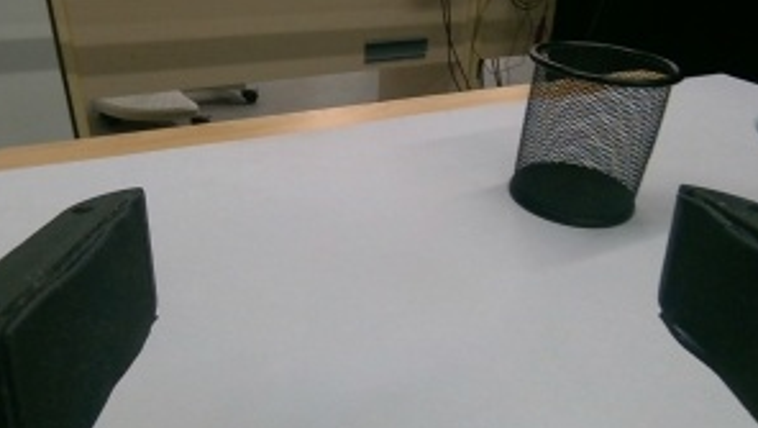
**Question:** How long is the cup at [600, 83], measured along its longest visible side?
**Answer:** close to 0.126 m

**Question:** How far is the cup at [600, 83] from me, looking through this camera?
**Answer:** I'd say 0.309 m.

